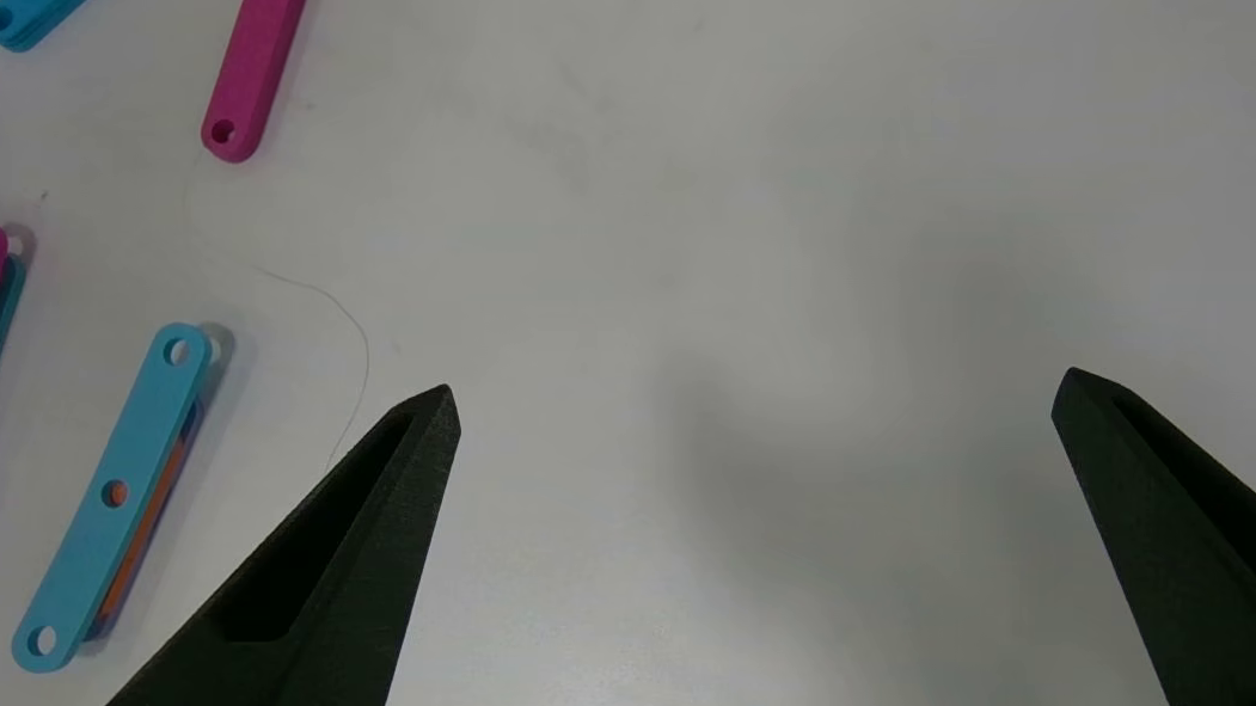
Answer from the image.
Q: how big is the slanted blue strip near (x=66, y=602) lengthwise
Roughly is fine. Spell it out.
A: twelve centimetres
